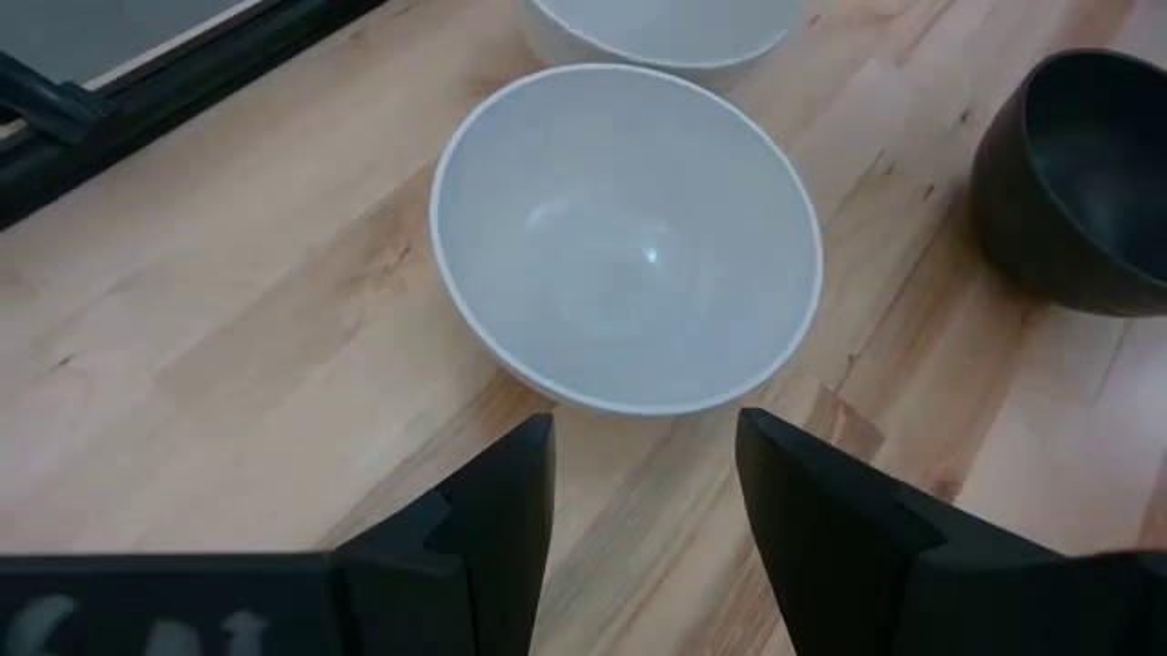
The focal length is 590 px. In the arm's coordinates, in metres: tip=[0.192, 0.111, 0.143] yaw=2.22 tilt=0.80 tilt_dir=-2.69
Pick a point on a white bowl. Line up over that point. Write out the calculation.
White bowl: pixel (626, 226)
Where the gripper would land: (543, 532)
Gap right in the picture ~ 0.032 m
Gap up in the picture ~ 0.139 m
Picture right, in the arm's axes = (cos(yaw), sin(yaw)) = (cos(2.22), sin(2.22)) = (-0.605, 0.797)
Picture up, in the arm's axes = (-sin(yaw), cos(yaw)) = (-0.797, -0.605)
Move = gap right * picture right + gap up * picture up = 0.032 * (-0.605, 0.797) + 0.139 * (-0.797, -0.605) = (-0.130, -0.059) m
Target = tip + move = (0.192, 0.111) + (-0.130, -0.059) = (0.062, 0.052) m
Length of the move = sqrt((-0.130)**2 + (-0.059)**2) = 0.143 m
Lined up before moving (within 0.02 m)? 0.143 >= 0.02, so no
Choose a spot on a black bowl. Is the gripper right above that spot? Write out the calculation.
Black bowl: pixel (1071, 155)
Where the gripper would land: (543, 532)
Gap right in the picture ~ 0.299 m
Gap up in the picture ~ 0.212 m
Picture right, in the arm's axes = (cos(yaw), sin(yaw)) = (cos(2.22), sin(2.22)) = (-0.605, 0.797)
Picture up, in the arm's axes = (-sin(yaw), cos(yaw)) = (-0.797, -0.605)
Move = gap right * picture right + gap up * picture up = 0.299 * (-0.605, 0.797) + 0.212 * (-0.797, -0.605) = (-0.350, 0.110) m
Target = tip + move = (0.192, 0.111) + (-0.350, 0.110) = (-0.158, 0.221) m
Length of the move = sqrt((-0.350)**2 + 0.110**2) = 0.367 m
Lined up (within 0.02 m)? 0.367 >= 0.02, so no
